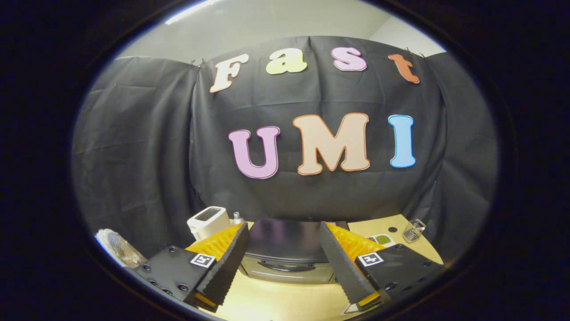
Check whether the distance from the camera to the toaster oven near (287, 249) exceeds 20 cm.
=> yes
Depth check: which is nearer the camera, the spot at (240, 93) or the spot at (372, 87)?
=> The spot at (372, 87) sits closer.
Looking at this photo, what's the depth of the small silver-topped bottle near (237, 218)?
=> Estimated at 56.5 cm.
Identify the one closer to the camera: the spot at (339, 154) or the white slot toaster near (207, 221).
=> The closer one is the white slot toaster near (207, 221).
